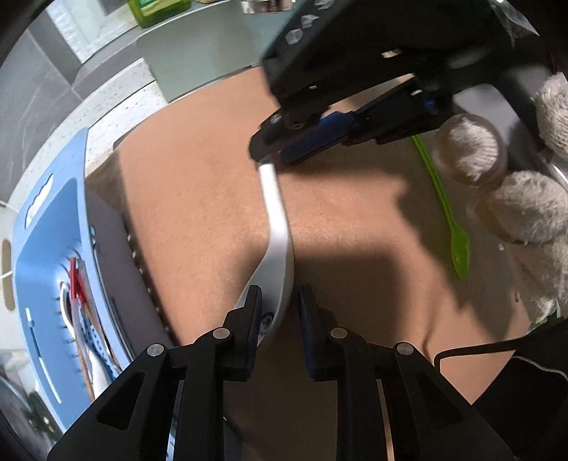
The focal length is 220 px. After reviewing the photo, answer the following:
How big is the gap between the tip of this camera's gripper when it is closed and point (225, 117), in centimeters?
12.1

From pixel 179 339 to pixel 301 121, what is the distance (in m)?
0.126

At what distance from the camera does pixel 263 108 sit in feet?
0.433

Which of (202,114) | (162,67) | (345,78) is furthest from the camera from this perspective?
(162,67)

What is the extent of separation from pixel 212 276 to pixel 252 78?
150 mm

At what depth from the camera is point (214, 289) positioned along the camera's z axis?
10.8 cm

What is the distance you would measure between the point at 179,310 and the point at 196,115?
0.132 m

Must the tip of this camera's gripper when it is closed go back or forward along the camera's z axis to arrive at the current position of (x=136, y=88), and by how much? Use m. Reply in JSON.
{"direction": "forward", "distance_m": 0.059}

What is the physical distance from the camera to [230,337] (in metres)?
0.069

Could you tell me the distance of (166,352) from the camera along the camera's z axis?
60 millimetres

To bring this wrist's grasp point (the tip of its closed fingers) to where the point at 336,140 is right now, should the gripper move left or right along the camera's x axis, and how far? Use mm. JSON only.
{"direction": "right", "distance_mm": 29}

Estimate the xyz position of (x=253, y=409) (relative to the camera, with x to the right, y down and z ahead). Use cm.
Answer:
(-1.5, 9.9, 9.5)

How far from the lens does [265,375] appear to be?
100 mm

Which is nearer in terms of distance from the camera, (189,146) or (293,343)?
(293,343)

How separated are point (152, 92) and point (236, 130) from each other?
16.7 cm

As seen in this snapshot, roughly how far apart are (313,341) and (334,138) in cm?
9.5

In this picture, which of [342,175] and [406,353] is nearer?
[406,353]

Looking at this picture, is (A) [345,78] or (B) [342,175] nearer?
(A) [345,78]

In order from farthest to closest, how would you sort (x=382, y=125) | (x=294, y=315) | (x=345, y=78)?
(x=294, y=315)
(x=382, y=125)
(x=345, y=78)

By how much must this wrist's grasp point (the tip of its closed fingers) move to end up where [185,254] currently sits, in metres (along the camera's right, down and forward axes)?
(-0.053, -0.024, -0.017)

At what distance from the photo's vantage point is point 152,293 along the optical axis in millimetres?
111

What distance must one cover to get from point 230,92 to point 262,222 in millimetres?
107

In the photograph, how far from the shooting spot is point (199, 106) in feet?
0.444

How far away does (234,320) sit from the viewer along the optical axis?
0.083m

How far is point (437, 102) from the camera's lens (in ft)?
0.223

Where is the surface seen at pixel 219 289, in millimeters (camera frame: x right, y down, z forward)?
(-31, 28, 108)

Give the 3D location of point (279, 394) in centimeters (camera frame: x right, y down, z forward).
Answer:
(0.0, 8.8, 9.7)
